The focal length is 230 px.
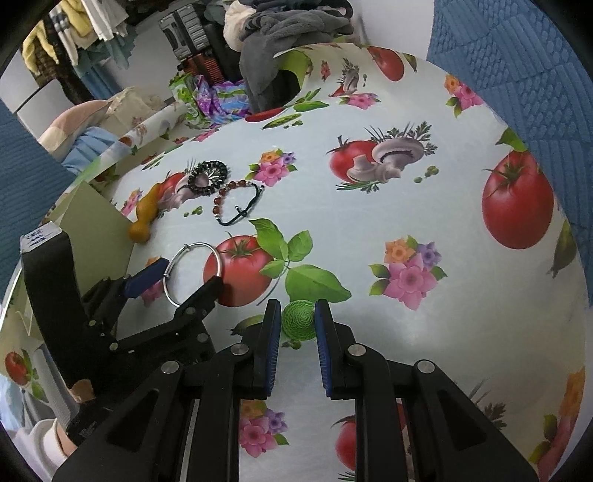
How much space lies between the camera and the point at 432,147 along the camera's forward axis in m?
0.172

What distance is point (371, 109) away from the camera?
0.814 ft

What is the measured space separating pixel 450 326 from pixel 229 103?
52.66 inches

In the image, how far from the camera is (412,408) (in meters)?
0.055

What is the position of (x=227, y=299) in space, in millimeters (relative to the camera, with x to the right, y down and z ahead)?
(-56, 44, 183)

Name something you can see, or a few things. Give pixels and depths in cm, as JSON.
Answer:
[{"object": "small green woven disc", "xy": [299, 320], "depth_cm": 12.1}]

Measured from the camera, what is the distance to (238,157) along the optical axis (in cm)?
26.3

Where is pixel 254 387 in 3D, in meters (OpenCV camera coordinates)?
(-0.013, 0.047, 0.065)

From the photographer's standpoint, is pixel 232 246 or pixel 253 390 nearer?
pixel 253 390

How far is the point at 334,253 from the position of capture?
7.17 inches

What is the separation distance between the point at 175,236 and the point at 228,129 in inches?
7.32

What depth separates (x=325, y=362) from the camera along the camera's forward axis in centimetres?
7.7

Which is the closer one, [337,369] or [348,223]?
[337,369]

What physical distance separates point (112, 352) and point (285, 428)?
0.128 metres

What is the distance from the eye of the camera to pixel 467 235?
4.94 inches

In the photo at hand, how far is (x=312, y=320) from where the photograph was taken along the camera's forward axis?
119 mm

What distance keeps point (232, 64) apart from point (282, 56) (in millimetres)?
970
